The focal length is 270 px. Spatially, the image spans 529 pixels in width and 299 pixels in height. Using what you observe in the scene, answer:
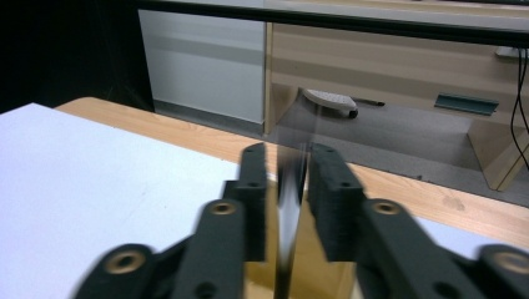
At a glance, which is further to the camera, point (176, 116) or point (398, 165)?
point (176, 116)

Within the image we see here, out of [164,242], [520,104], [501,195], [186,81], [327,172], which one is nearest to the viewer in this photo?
[327,172]

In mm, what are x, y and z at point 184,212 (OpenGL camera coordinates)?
(-85, -67, -289)

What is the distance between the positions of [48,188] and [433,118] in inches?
81.73

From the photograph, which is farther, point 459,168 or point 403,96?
point 459,168

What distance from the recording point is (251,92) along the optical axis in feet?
4.93

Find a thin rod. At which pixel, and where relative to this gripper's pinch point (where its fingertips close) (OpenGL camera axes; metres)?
(287, 218), offset (0.000, -0.019, 0.014)

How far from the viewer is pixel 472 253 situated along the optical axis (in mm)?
250

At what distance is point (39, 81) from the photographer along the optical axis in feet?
3.86

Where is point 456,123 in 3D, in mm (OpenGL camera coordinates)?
(1259, 166, -1764)

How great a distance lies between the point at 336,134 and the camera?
5.318ft

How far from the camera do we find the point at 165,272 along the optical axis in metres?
0.06

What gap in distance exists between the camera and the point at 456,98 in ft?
3.68

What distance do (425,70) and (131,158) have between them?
3.897 ft

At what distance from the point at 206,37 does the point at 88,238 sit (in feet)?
4.50

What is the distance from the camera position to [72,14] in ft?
3.94

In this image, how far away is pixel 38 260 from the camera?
23.7cm

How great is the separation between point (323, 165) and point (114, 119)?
0.51 metres
